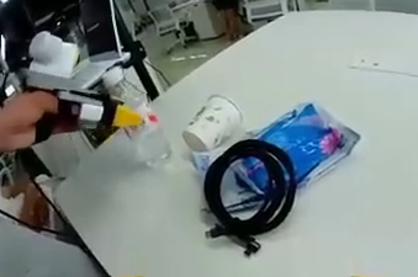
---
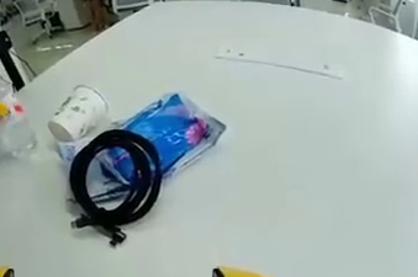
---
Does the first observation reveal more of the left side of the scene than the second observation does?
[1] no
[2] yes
[2]
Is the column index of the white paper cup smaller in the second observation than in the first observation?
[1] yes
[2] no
[1]
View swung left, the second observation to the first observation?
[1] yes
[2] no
[1]
